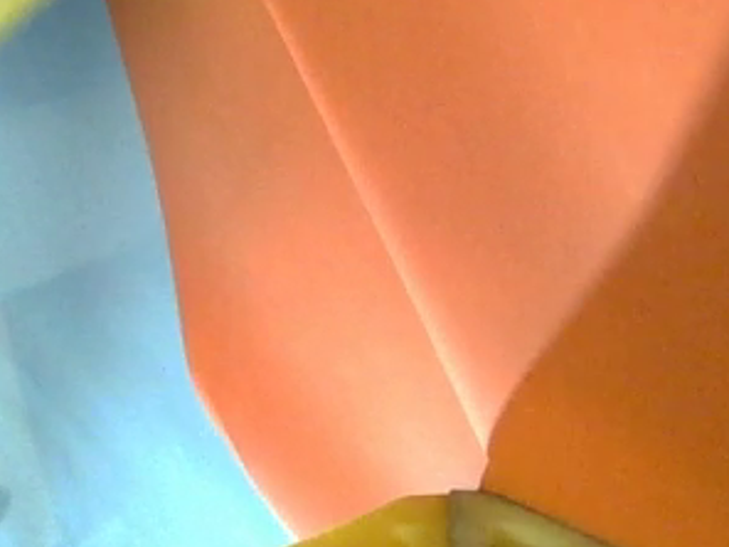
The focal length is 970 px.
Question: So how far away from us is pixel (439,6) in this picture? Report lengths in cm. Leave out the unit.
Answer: 7.1

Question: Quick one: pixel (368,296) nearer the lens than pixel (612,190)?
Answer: No

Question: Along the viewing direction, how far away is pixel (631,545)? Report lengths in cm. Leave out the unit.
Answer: 7.7

